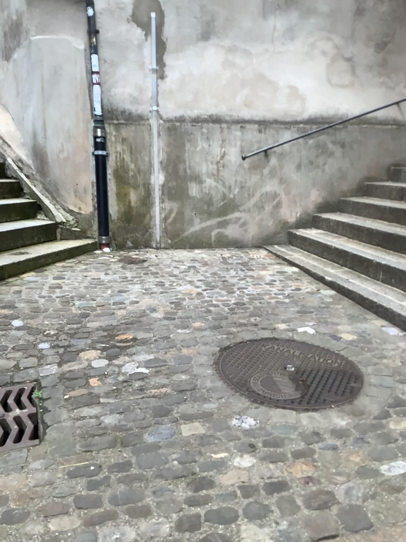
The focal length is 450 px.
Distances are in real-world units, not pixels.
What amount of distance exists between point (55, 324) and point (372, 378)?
1.80 metres

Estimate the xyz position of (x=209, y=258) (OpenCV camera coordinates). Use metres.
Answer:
(0.07, -0.06, 4.31)

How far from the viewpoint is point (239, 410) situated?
185 centimetres

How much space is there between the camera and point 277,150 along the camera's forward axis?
15.8 feet

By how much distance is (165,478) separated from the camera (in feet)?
4.78

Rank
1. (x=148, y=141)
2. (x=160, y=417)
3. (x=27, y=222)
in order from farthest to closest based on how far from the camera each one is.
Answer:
(x=148, y=141)
(x=27, y=222)
(x=160, y=417)

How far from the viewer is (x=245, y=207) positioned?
4.85m

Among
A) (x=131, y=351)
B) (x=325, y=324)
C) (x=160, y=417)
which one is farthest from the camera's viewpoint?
(x=325, y=324)

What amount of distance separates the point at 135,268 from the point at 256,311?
1327mm

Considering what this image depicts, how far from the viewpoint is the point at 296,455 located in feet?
5.16

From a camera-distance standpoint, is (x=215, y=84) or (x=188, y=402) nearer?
(x=188, y=402)

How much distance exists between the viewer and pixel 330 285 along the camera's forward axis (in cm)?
345

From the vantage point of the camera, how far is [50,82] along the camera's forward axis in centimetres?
439

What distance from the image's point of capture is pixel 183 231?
4746 mm

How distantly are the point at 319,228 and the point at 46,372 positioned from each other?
3388mm

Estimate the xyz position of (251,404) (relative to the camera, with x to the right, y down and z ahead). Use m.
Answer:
(0.21, 0.59, 1.90)

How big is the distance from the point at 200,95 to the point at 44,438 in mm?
3853

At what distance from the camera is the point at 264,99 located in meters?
4.76

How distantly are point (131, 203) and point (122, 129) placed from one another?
0.74m

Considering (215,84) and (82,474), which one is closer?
(82,474)

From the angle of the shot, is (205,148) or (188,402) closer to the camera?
(188,402)

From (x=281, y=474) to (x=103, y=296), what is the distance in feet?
6.58

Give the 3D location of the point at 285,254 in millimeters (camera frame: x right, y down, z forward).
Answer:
(812, -107, 4359)
